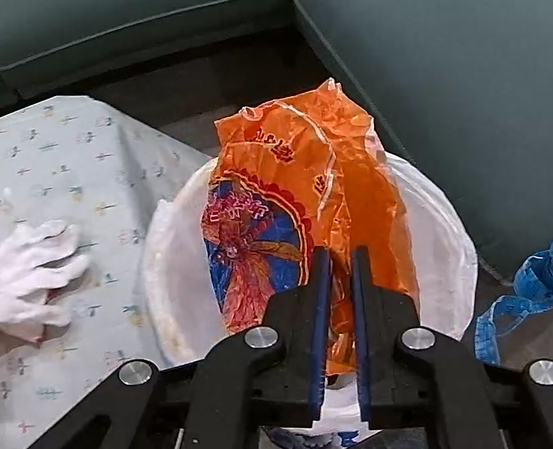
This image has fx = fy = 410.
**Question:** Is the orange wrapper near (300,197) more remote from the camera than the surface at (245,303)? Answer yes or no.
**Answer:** no

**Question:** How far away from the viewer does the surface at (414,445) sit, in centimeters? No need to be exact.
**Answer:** 64 cm

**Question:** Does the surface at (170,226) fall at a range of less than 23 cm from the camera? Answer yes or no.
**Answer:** no

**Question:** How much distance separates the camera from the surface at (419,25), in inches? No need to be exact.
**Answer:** 23 in

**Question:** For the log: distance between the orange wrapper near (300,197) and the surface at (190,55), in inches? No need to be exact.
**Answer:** 43 in

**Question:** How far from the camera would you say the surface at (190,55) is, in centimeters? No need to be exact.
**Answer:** 110 cm

